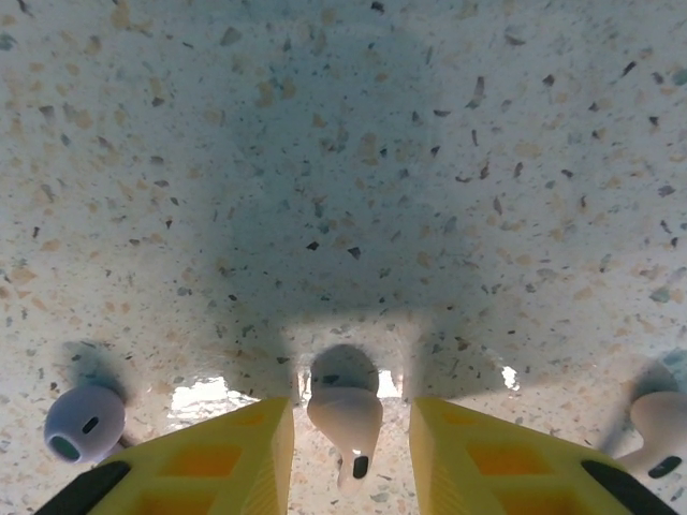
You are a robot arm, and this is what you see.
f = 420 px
The image puts the point at (121, 283) at a depth of 8.8 cm.
Going straight from the point at (396, 119) to the point at (595, 427) covers 8.7 cm.
Comparing the point at (396, 119) with the point at (595, 427), the nearer to the camera is the point at (396, 119).
The straight-line distance between the point at (121, 283) and the point at (511, 426) is 8.2 cm.
The real-world distance between the point at (102, 210) and the point at (308, 54) is approximately 5.0 cm.
Measured from the camera, the closer of the point at (308, 54) and the point at (455, 346) is the point at (308, 54).
From where the picture was taken, the point at (102, 210) is about 8.3 cm away.
